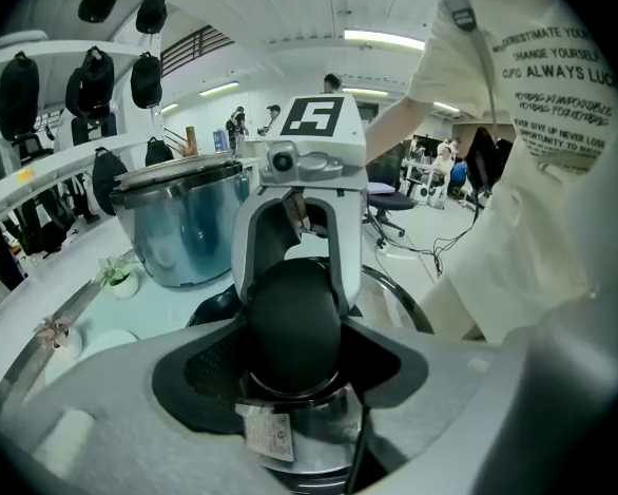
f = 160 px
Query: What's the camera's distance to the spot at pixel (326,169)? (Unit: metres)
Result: The spot at pixel (326,169) sits about 0.126 m away.
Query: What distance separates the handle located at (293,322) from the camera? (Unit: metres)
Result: It's 0.093 m away.
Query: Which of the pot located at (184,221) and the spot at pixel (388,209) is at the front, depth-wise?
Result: The nearer one is the pot located at (184,221).
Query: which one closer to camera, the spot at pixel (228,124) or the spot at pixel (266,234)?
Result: The spot at pixel (266,234) is closer.
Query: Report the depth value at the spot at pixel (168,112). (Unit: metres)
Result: Its depth is about 2.724 m.
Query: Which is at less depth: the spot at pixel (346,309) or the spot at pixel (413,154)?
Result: the spot at pixel (346,309)
